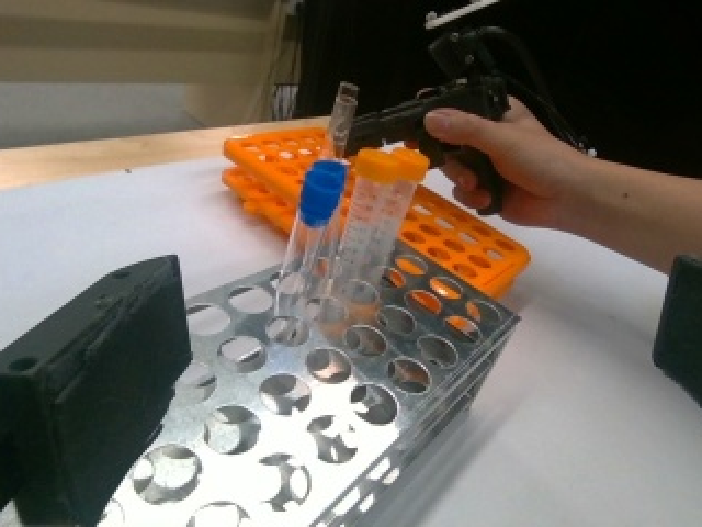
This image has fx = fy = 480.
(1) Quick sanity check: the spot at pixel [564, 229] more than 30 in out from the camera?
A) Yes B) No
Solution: B
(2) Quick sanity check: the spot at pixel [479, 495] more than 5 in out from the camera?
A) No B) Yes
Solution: B
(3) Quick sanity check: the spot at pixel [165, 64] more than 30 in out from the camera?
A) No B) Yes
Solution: B
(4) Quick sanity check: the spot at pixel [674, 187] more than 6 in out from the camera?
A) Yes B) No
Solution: A
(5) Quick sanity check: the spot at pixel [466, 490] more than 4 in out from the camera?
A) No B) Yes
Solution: B
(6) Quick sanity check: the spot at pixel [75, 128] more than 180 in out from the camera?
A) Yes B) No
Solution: B
